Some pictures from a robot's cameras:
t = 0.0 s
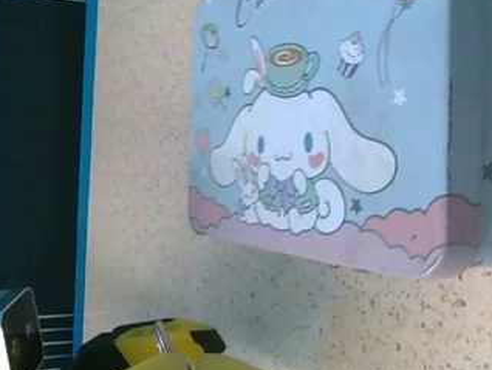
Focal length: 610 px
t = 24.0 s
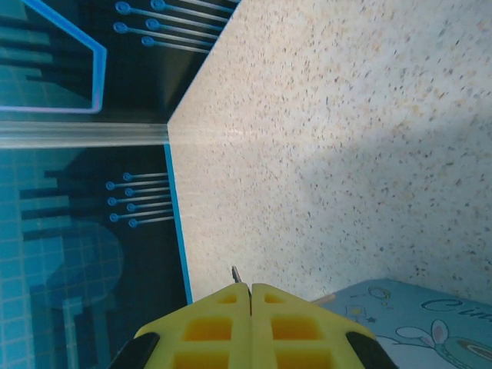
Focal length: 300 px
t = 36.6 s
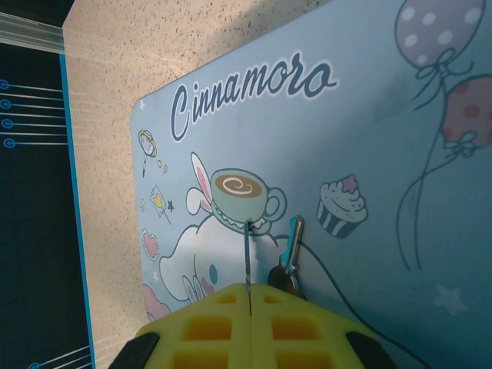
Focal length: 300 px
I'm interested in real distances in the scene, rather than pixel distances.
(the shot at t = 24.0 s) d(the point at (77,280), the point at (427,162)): 671 millimeters
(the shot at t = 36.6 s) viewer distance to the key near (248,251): 102 millimeters
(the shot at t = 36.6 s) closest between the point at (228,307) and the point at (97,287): The point at (228,307)
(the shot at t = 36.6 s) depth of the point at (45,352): 583 millimeters
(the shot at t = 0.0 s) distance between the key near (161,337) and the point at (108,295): 337 millimeters
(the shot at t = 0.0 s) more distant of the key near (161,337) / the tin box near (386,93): The key
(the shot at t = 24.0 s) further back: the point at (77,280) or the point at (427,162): The point at (77,280)
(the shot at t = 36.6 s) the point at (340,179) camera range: 77 millimeters
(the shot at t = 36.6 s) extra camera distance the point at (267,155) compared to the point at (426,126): 34 millimeters
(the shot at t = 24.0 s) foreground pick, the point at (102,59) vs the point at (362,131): The point at (362,131)
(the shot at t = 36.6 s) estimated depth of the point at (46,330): 586 millimeters
